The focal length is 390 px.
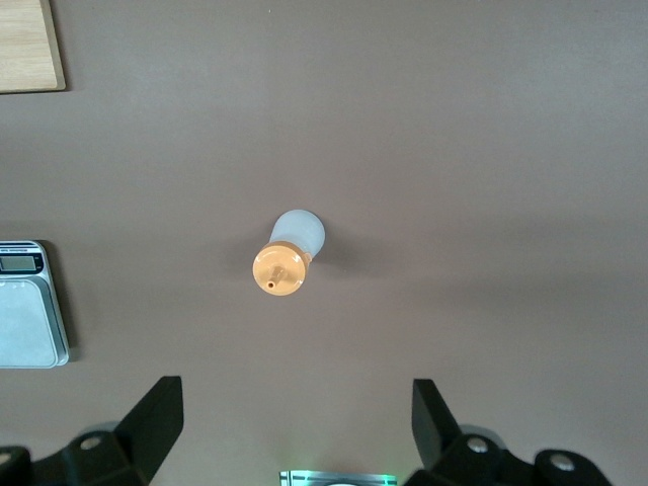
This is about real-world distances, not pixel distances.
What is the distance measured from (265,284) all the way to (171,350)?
0.313 m

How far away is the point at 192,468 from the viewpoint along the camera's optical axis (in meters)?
0.669

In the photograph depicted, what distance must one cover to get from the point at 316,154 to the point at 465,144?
189 millimetres

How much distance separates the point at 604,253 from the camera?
20.23 inches

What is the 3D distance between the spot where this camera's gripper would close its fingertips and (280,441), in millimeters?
549

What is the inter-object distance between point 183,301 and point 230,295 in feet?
0.241

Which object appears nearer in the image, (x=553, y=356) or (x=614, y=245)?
(x=614, y=245)

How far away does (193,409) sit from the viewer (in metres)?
0.636

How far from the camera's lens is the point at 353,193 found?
519 millimetres

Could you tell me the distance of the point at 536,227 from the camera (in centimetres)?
51.2

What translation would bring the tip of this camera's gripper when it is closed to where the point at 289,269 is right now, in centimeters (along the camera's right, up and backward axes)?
(-2.6, 3.5, -22.2)

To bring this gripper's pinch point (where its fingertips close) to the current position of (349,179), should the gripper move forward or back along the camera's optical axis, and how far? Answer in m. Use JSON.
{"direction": "forward", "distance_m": 0.351}

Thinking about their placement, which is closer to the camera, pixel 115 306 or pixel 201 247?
pixel 201 247

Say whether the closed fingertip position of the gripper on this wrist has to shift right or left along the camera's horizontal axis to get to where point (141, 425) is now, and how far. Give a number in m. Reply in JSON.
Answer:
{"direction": "left", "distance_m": 0.045}

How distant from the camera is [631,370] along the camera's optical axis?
0.556 meters

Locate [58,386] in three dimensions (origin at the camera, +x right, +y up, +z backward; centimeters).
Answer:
(-44.5, -23.5, -64.3)

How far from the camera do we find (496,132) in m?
0.484

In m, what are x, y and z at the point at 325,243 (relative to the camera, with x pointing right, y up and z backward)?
(-0.001, 0.002, -0.541)

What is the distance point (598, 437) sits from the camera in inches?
23.24

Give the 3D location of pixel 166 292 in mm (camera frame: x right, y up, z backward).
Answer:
(-238, -71, -581)

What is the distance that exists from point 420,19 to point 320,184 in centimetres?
22.9

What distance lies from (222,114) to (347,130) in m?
0.164

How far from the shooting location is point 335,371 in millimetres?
595

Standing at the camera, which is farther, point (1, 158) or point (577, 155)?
point (1, 158)

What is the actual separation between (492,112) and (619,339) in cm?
36.7
